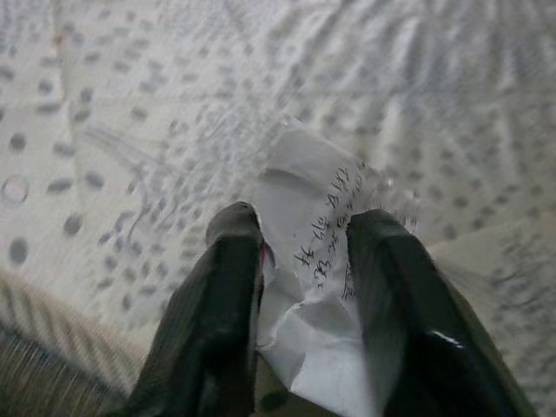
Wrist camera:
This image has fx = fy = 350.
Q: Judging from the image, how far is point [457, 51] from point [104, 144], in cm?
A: I'd say 28.5 cm.
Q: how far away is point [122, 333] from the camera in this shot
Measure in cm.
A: I'd say 10.5 cm.
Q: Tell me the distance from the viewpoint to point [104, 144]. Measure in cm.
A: 14.3 cm from the camera.
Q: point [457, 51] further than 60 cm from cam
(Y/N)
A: N
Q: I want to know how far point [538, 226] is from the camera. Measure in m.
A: I'd estimate 0.190 m.
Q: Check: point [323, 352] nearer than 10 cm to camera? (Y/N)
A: Y
